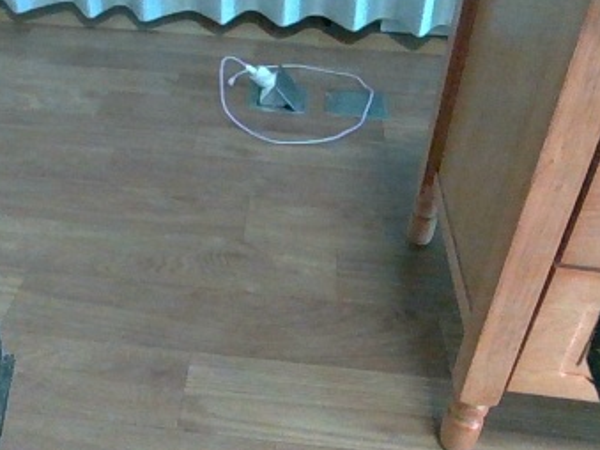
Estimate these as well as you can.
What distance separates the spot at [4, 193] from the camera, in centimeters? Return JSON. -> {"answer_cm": 107.9}
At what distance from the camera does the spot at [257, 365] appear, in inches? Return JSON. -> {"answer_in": 33.1}
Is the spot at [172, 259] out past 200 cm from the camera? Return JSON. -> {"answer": false}
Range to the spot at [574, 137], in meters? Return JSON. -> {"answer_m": 0.518}
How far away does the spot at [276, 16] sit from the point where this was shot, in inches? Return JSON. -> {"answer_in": 68.6}
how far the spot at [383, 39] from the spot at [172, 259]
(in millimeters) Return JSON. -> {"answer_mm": 1055}
